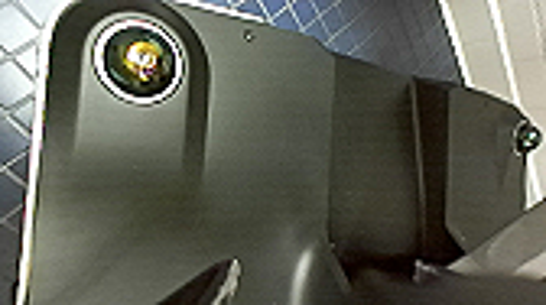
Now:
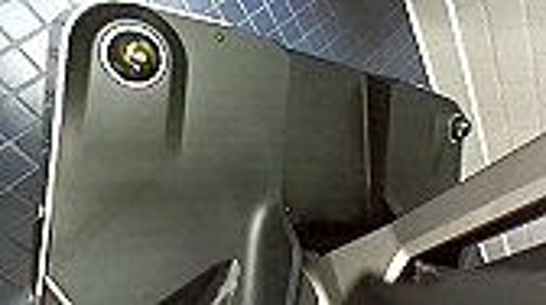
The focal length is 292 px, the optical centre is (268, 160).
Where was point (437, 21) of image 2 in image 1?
[475, 18]
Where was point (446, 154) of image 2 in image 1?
[511, 169]
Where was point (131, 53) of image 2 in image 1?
[136, 58]
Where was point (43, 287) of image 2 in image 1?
out of view
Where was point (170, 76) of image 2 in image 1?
[187, 85]
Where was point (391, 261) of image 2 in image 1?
out of view
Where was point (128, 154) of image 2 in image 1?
[133, 192]
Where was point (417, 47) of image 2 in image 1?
[453, 47]
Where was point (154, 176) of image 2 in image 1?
[168, 220]
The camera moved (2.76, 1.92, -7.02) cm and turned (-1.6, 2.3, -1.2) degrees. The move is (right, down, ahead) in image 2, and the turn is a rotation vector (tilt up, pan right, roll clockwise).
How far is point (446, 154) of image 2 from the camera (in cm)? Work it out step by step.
Match in image 1: (511, 169)
Lens distortion: small
Corrected for the turn = (511, 169) rotated by (1.6, -2.3, 1.2) degrees = (491, 165)
Disparity in x = 491 - 446 = 45 px
Pixels from centre = 491 - 268 = 223 px
Depth = (focal length * move right - pixels from centre * move ahead) / disparity = (292 * 2.76 - 223 * (-7.02)) / 45 = (805.92 - (-1565.46)) / 45 = 2371.38 / 45 = 52.7 cm
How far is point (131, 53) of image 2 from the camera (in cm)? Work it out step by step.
Match in image 1: (136, 58)
Lens distortion: small
Corrected for the turn = (136, 58) rotated by (1.6, -2.3, 1.2) degrees = (122, 44)
Disparity in x = 122 - 131 = -9 px, too small to triangulate
Estimated depth ~ 24.5 cm
